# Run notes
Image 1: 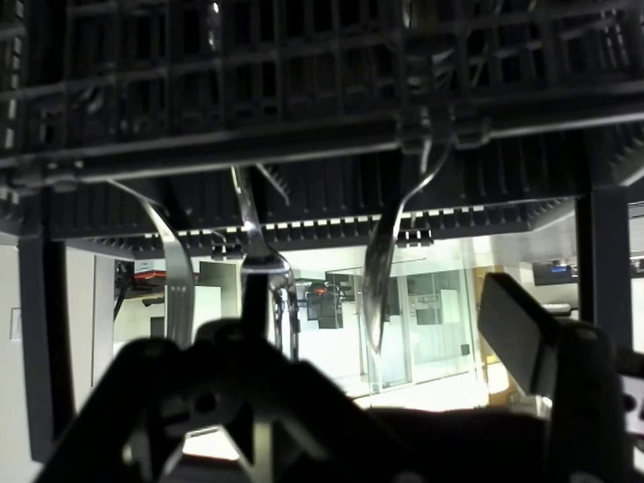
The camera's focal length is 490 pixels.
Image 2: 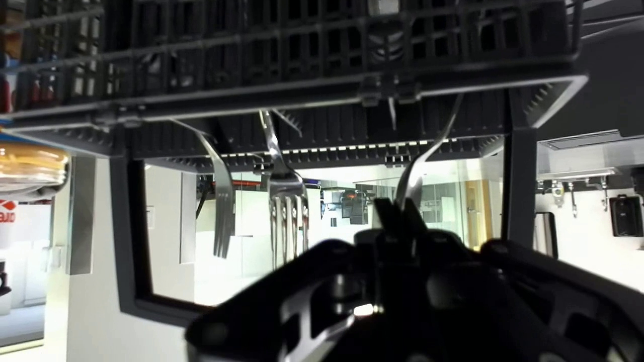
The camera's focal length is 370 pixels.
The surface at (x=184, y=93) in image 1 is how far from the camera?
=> From where the picture was taken, the surface at (x=184, y=93) in image 1 is about 12.7 cm away.
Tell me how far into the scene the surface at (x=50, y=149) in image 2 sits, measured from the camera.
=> The distance between the camera and the surface at (x=50, y=149) in image 2 comes out to 27.7 cm.
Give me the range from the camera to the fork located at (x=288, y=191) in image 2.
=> The range from the camera to the fork located at (x=288, y=191) in image 2 is 21.3 cm.
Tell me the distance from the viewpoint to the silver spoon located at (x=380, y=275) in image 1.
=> Looking through the camera, the silver spoon located at (x=380, y=275) in image 1 is about 17.1 cm away.
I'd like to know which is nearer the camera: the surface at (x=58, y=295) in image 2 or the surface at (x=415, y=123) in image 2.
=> Of the two, the surface at (x=58, y=295) in image 2 and the surface at (x=415, y=123) in image 2, the one nearest the camera is the surface at (x=415, y=123) in image 2.
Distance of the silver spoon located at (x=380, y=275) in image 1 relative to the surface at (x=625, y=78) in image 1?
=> Taking depth into account, the surface at (x=625, y=78) in image 1 and the silver spoon located at (x=380, y=275) in image 1 are 8.9 cm apart.
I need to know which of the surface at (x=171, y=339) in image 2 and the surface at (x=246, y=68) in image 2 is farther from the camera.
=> Of the pair the surface at (x=171, y=339) in image 2 and the surface at (x=246, y=68) in image 2, the one farther out is the surface at (x=171, y=339) in image 2.
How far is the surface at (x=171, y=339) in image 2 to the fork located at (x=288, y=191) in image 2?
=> The segment joining the surface at (x=171, y=339) in image 2 and the fork located at (x=288, y=191) in image 2 has a length of 211.3 cm.
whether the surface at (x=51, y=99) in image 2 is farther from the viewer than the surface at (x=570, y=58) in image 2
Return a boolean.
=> true
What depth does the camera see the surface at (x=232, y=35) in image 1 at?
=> The distance between the lens and the surface at (x=232, y=35) in image 1 is 12.8 cm.
